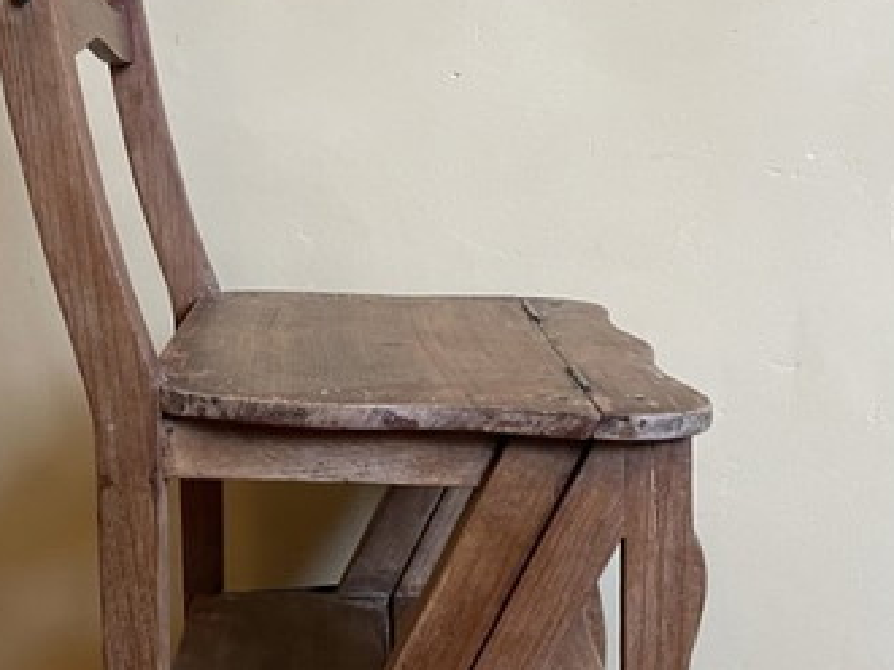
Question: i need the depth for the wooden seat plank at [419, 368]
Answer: ~36.1 inches.

